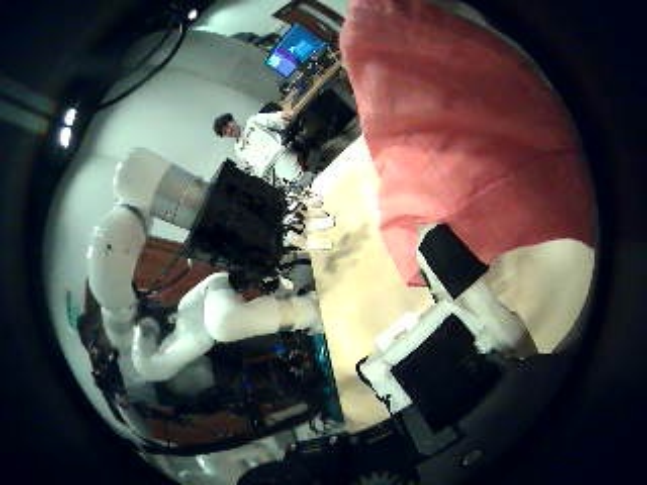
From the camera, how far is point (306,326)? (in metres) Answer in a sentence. Looking through the camera, point (306,326) is about 0.392 metres away.
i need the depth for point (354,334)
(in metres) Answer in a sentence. From the viewpoint of this photo, point (354,334) is 0.301 metres away.
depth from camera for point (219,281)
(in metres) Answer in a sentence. Point (219,281) lies at roughly 0.290 metres from the camera.
